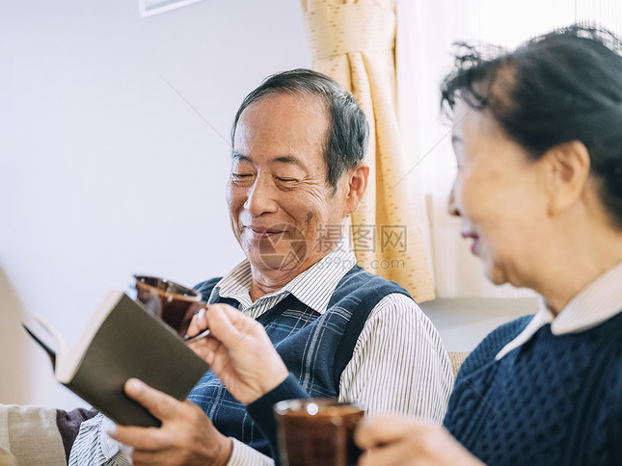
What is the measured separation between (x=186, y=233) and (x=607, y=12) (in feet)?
4.95

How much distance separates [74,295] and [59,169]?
0.51 meters

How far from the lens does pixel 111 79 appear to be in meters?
2.68

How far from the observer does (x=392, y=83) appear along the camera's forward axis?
1855 millimetres

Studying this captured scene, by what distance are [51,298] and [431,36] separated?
1.88m

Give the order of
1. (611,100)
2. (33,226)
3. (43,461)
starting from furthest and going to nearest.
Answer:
(33,226) → (43,461) → (611,100)

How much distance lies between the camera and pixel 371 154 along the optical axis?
1.76 metres

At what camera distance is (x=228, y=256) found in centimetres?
235

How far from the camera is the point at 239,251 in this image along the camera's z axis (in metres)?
2.33

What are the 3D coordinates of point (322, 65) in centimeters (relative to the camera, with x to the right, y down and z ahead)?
(3, -44, 184)

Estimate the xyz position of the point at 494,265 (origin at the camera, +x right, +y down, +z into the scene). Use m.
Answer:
(0.21, 0.04, 0.81)

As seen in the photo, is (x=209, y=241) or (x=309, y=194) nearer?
(x=309, y=194)

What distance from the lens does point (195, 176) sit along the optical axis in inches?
96.6

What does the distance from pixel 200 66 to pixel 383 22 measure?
83cm

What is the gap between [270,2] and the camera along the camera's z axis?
2.25 m

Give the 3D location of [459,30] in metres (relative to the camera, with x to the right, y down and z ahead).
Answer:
(0.37, -0.51, 1.77)

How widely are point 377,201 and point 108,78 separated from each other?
55.2 inches

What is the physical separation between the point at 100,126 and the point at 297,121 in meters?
1.56

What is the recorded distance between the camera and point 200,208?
7.99ft

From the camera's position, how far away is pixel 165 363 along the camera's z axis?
0.94 m

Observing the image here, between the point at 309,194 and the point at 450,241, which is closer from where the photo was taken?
the point at 309,194

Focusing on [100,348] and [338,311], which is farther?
[338,311]

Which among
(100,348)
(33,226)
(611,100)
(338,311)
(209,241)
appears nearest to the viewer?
(611,100)
